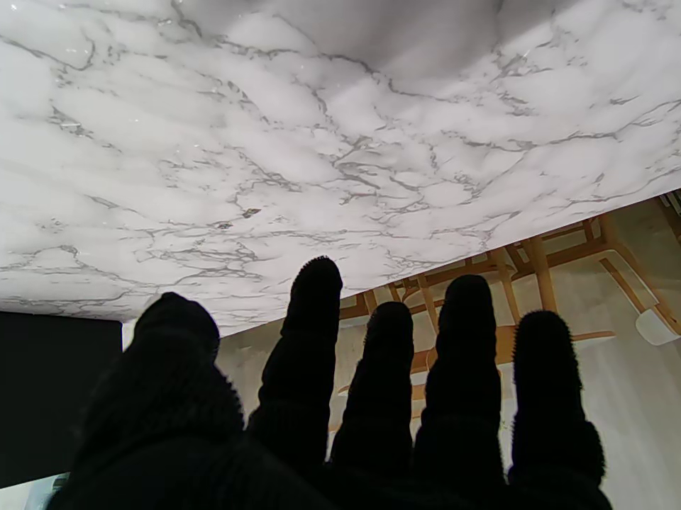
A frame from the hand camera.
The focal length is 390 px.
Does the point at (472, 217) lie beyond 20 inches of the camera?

No

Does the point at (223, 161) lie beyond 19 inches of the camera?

No

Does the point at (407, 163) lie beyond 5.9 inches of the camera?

Yes

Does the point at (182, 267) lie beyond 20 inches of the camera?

No

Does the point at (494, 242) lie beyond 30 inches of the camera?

No

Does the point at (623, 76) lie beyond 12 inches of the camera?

No

